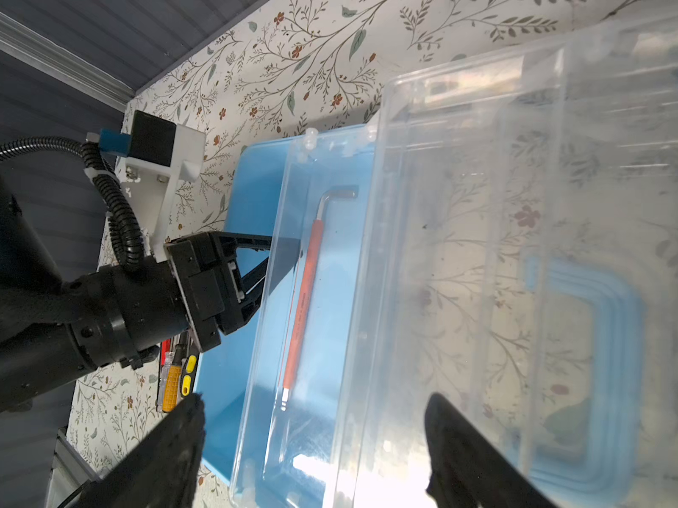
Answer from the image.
Estimate depth: the point at (651, 390). Answer in centimeters. No need to be exact. Answer in a sentence.
The camera is 17 centimetres from the point at (651, 390).
From this vantage point, how far off is the point at (601, 302) in centimeters? No need to be exact. Answer in a sentence.
The point at (601, 302) sits about 19 centimetres away.
How far off is the point at (229, 384) from whoever took this picture in centimeters? No need to be exact. Answer in a sentence.
It's about 28 centimetres away.
How far is the point at (183, 316) located from the point at (473, 187) in centimeters? No need to be exact. Tell me briefly.
approx 23 centimetres
Estimate, in the real 3D scene, the distance from the point at (122, 149) to the point at (229, 384). Answer in centimeters. No need to be exact. Tell me briefly.
Roughly 22 centimetres in a straight line.
Quick one: the point at (136, 338) or the point at (473, 187), which is farther out from the camera? Answer in a sentence.
I think the point at (473, 187).
What's the camera depth reading for the point at (183, 316) in centimeters? No need to be exact. Tell me briefly.
Somewhere near 18 centimetres.
For this image, is the point at (122, 149) less than 9 centimetres away from the camera?
no
